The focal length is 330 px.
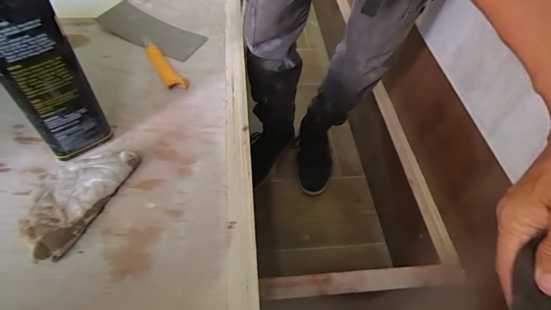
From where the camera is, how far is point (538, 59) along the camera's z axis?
0.759 ft

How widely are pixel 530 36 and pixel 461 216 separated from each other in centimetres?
48.8

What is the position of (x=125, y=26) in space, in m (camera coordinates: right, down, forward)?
(-0.319, -0.272, 0.699)

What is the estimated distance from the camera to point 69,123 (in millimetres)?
463

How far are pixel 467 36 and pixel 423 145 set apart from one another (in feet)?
0.813

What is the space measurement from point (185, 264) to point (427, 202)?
505mm

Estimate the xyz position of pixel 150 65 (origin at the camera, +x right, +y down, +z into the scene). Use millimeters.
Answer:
(-247, -178, 651)

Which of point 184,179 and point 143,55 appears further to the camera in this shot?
point 143,55

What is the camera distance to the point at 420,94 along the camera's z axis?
29.52 inches

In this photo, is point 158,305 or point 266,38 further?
point 266,38

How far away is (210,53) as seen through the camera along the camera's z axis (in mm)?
689

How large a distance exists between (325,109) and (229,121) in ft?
1.180

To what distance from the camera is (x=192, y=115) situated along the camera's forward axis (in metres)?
0.583

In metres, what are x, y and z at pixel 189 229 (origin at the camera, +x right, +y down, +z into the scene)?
(-0.119, 0.103, 0.456)

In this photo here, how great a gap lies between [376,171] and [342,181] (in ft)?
0.346

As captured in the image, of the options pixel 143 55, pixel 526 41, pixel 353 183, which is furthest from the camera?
pixel 353 183

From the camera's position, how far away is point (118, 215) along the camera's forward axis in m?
0.461

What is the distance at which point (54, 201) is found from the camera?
0.448 meters

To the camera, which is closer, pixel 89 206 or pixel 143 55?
pixel 89 206

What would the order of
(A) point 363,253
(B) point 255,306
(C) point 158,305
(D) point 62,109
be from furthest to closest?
(A) point 363,253
(D) point 62,109
(C) point 158,305
(B) point 255,306

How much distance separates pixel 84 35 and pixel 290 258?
2.259 feet

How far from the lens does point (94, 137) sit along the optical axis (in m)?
0.507

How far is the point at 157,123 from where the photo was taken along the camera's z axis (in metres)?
0.569
